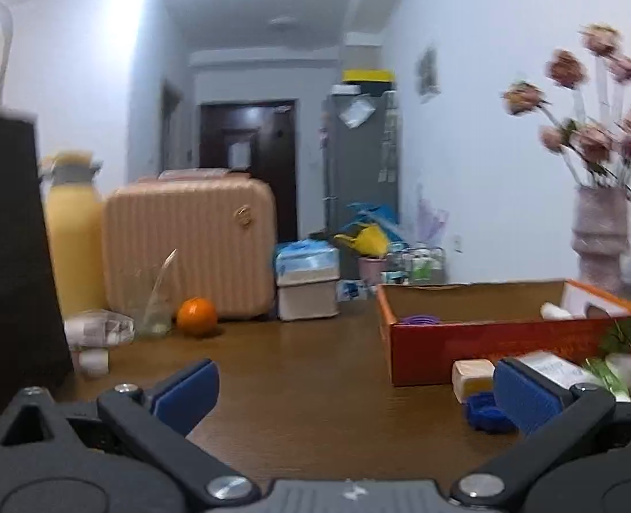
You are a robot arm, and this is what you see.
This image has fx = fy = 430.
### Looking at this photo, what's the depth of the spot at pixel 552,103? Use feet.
4.0 ft

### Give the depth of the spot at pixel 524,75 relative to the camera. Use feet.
4.5 ft

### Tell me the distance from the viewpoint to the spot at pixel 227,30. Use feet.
12.9 ft

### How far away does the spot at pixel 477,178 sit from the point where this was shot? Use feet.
6.2 ft

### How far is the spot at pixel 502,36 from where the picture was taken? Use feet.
4.9 ft

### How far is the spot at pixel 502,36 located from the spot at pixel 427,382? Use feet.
5.3 ft

